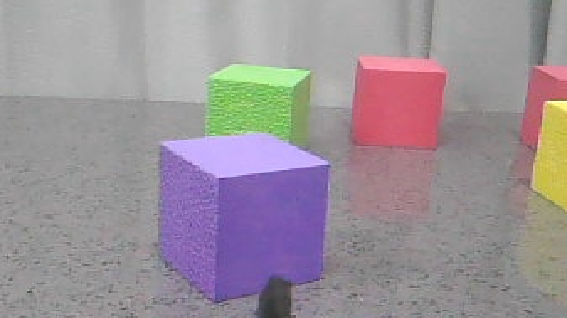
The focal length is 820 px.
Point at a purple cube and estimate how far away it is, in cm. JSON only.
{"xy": [243, 199], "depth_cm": 36.0}
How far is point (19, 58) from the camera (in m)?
0.731
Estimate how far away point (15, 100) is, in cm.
72.3
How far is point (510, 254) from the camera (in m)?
0.443
